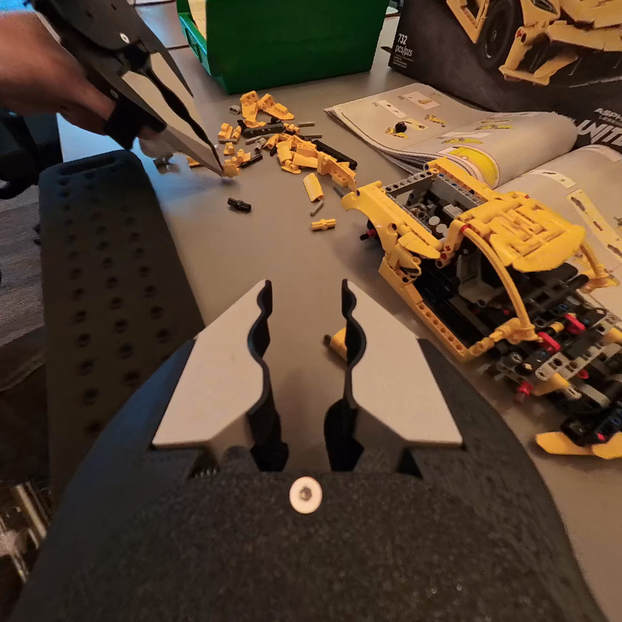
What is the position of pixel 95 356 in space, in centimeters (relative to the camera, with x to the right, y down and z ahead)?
(-14.1, 2.9, 17.4)

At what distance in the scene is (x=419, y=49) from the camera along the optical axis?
0.43m

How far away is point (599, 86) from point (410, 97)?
0.723 ft

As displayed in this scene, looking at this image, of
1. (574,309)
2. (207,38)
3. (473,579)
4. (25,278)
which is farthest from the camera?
(25,278)

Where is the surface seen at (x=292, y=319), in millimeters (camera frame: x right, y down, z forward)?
(-15, 6, 216)

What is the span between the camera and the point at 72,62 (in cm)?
20.9

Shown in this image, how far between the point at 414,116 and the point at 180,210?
35.2 centimetres

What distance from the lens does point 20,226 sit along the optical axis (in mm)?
1197

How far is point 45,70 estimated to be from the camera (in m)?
0.21

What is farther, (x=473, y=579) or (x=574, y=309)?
(x=574, y=309)

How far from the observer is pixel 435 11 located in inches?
15.41

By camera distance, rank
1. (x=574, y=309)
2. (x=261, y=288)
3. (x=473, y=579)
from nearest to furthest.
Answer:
(x=473, y=579), (x=261, y=288), (x=574, y=309)

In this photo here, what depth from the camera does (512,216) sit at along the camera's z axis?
184mm

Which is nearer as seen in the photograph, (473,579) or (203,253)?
(473,579)

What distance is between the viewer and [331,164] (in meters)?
0.30

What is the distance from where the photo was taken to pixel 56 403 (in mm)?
159

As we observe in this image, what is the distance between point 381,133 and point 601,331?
12.90 inches

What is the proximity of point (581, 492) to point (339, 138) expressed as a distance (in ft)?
1.35

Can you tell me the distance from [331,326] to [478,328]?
0.11m

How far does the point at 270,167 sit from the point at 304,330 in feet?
0.73

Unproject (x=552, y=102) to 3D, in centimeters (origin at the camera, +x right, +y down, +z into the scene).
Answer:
(31.3, -27.2, 34.8)

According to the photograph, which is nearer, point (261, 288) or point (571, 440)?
point (261, 288)

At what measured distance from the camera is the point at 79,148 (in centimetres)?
33.1
